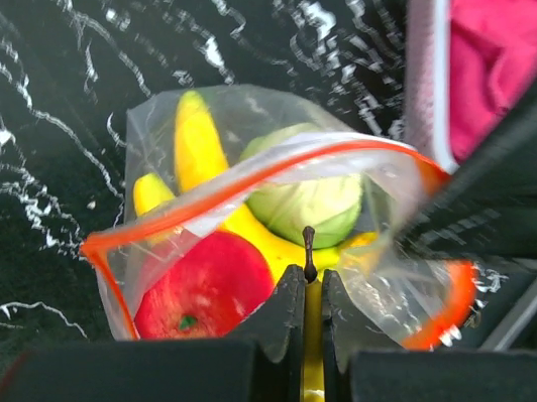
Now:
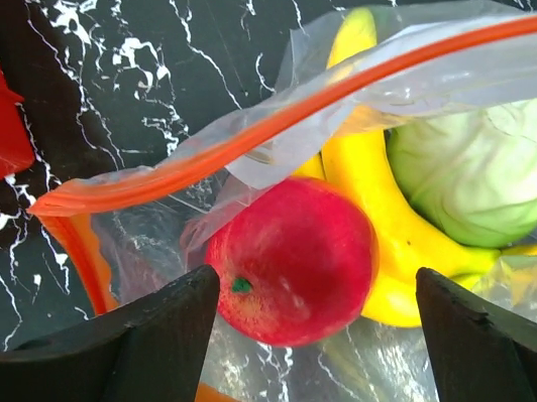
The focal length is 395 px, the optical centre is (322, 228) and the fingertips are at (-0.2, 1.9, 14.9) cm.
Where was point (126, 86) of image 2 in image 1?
out of view
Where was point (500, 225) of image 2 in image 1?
[334, 229]
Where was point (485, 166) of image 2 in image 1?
[314, 194]
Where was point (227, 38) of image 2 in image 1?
[74, 102]
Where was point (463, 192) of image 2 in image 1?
[305, 214]
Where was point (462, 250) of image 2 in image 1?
[315, 253]
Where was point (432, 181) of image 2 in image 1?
[282, 211]
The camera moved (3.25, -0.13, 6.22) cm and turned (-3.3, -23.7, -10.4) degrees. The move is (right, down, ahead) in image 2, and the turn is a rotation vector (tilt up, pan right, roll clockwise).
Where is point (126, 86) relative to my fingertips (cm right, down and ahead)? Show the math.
In image 1: out of view, so can't triangulate
Depth ≈ 27.7 cm
Right of the camera ≈ -13.9 cm
Down from the camera ≈ -10.1 cm
Offset = (right, down, depth) - fingertips = (-13.9, -10.1, 27.7) - (-0.2, 1.9, 14.9) = (-13.7, -12.0, 12.8) cm
Between the fingers? no
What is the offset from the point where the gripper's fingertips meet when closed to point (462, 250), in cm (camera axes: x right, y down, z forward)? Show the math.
In image 1: (315, 253)
Lens distortion: too large to triangulate
Depth ≈ 21.3 cm
Right of the camera = (x - centre x) × depth / focal length = (462 - 322) × 21.3 / 395 = 7.5 cm
Down from the camera = (y - centre y) × depth / focal length = (250 - 228) × 21.3 / 395 = 1.2 cm
Offset = (right, down, depth) - fingertips = (7.5, 1.2, 21.3) - (-0.2, 1.9, 14.9) = (7.7, -0.7, 6.4) cm
Between the fingers? no
